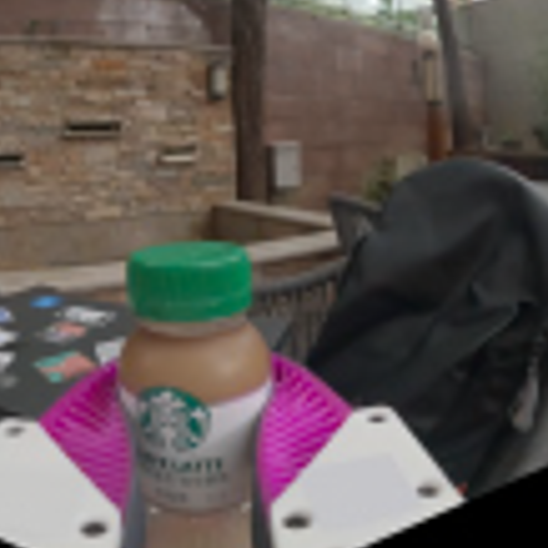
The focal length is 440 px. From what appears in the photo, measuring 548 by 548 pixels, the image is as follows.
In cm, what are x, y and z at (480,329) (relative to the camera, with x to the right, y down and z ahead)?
(17.3, 5.4, 33.8)

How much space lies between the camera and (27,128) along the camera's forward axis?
2577 millimetres

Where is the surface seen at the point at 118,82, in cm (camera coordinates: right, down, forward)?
(-115.6, -142.2, 293.4)

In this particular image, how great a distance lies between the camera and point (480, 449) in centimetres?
32.9

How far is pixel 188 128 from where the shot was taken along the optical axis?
134.76 inches

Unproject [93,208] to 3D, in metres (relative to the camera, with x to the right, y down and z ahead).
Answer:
(-1.333, -0.458, 3.041)

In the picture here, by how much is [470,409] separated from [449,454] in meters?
0.04

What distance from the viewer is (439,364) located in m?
0.35

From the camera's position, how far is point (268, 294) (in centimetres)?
68.2

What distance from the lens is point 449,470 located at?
1.089 feet

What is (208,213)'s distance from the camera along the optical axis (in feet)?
12.18

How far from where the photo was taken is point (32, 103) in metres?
2.55

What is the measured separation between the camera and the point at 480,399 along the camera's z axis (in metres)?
0.33
